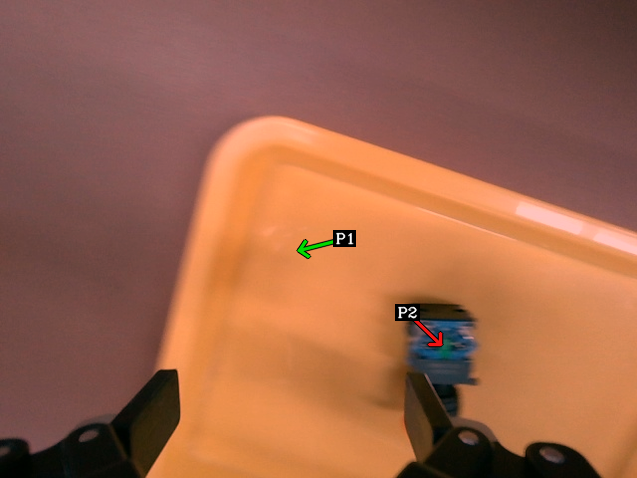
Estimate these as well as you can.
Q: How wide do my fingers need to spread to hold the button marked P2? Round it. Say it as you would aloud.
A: Four centimetres.
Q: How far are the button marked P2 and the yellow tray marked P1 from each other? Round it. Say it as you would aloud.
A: Ten centimetres.
